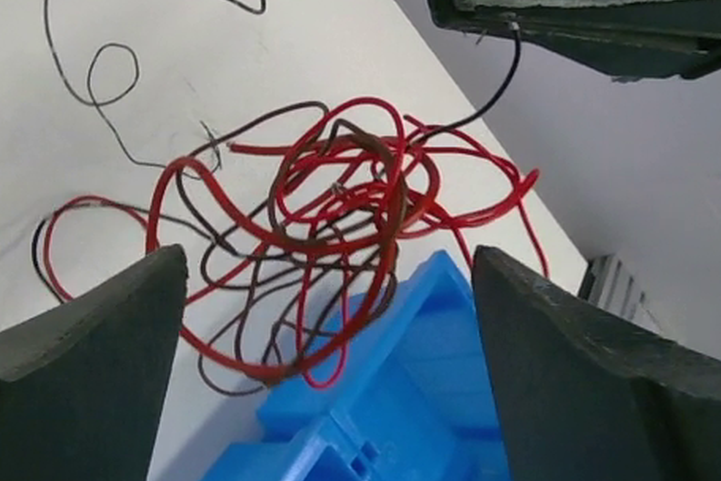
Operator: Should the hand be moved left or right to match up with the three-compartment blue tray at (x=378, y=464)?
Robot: right
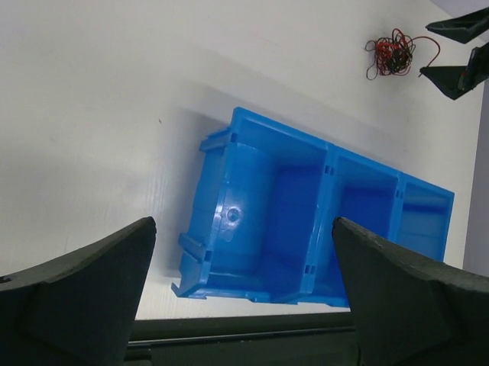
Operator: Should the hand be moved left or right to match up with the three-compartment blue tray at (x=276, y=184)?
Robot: right
